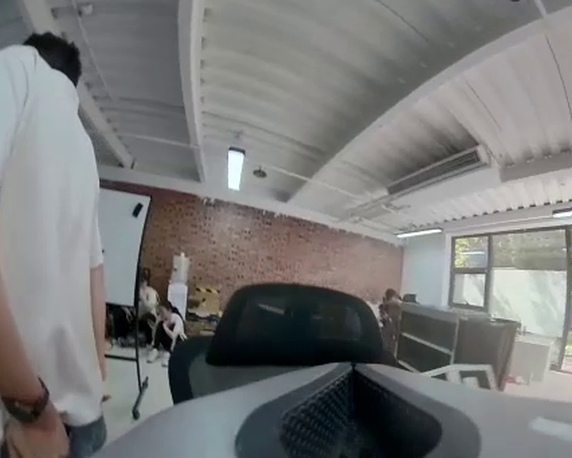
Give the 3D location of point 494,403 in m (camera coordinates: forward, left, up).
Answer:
(0.029, -0.070, -0.059)

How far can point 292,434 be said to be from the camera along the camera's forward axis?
0.171 feet

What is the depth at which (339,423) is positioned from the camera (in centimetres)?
7.0

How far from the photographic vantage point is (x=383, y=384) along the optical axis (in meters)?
0.064

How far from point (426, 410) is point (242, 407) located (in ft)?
0.220

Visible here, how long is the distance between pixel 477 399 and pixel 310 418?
2.64 inches

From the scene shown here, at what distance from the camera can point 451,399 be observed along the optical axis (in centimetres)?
4.0

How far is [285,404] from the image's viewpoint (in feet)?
0.191

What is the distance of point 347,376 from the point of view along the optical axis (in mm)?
80

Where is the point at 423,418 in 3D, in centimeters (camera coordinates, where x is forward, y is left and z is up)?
(4.0, -4.4, -6.5)

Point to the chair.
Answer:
(286, 327)

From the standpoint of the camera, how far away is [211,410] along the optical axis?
57 mm

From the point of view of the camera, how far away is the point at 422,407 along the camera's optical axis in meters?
0.042
